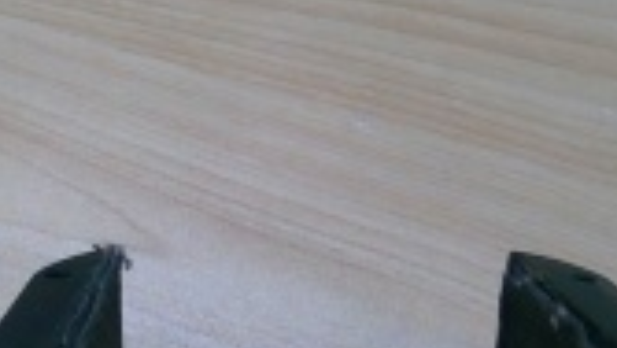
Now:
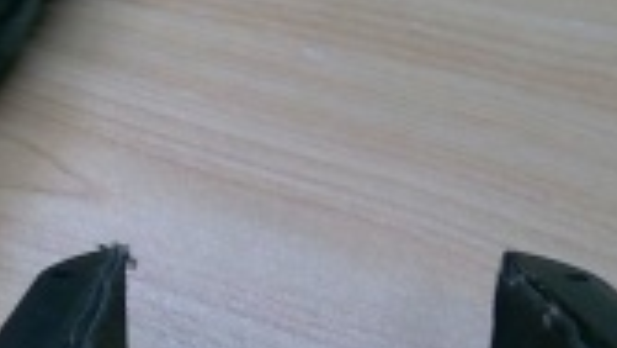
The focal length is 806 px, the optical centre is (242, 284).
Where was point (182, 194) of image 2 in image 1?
[242, 253]
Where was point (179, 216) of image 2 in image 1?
[239, 274]
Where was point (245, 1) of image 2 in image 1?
[298, 72]
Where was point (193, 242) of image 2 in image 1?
[253, 299]
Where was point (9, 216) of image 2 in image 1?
hidden
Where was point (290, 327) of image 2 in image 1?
out of view
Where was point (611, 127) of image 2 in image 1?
out of view
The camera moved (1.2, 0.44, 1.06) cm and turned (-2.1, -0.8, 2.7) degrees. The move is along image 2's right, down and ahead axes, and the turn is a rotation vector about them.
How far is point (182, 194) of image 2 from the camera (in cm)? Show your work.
In image 1: (242, 253)
Lens distortion: small
With the camera's turn undone = (242, 253) rotated by (2.1, 0.8, -2.7) degrees = (251, 223)
Parallax in x = 251 − 182 = 69 px
Pixels from centre = 251 − 242 = 9 px
Depth = (focal length × move right − pixels from centre × move ahead) / parallax = (806 × 1.2 − 9 × 1.06) / 69 = (967.2 − 9.54) / 69 = 957.66 / 69 = 13.9 cm
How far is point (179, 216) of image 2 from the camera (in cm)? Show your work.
In image 1: (239, 274)
Lens distortion: small
With the camera's turn undone = (239, 274) rotated by (2.1, 0.8, -2.7) degrees = (249, 244)
Parallax in x = 249 − 179 = 70 px
Pixels from centre = 249 − 242 = 7 px
Depth = (focal length × move right − pixels from centre × move ahead) / parallax = (806 × 1.2 − 7 × 1.06) / 70 = (967.2 − 7.42) / 70 = 959.78 / 70 = 13.7 cm
